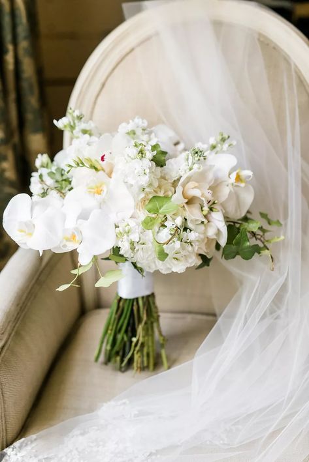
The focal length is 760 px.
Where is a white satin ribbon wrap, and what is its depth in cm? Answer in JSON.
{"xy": [134, 282], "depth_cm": 121.8}
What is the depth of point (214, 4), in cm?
128.7
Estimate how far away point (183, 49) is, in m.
1.28
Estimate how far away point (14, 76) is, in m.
1.50
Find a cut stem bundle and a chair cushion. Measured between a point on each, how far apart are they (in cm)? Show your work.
Cut stem bundle: at (132, 334), depth ≈ 125.8 cm
Chair cushion: at (104, 380), depth ≈ 124.3 cm
Gap across the image ≈ 8.5 cm
Depth gap = 125.8 - 124.3 = 1.5 cm
Distance = √(gap across the image² + depth gap²) = √(8.5² + 1.5²) = 8.6 cm
